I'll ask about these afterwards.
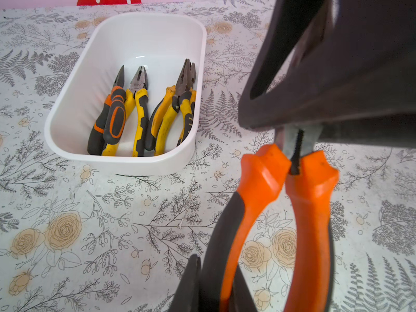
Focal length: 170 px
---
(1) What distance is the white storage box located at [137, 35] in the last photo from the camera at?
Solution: 29.5 cm
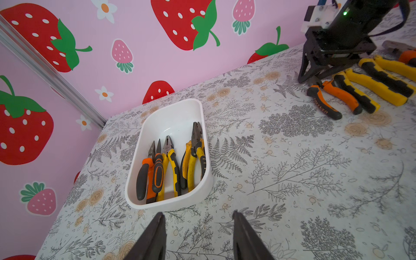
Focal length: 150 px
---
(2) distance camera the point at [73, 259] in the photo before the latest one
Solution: 19.6 cm
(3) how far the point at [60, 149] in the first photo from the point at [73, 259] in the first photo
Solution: 11.2 cm
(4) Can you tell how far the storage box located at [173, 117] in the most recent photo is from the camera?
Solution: 39.6 cm
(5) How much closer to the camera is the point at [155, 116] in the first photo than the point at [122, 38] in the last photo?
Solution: 20.3 cm
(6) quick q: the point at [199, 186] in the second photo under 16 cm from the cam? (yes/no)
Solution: No
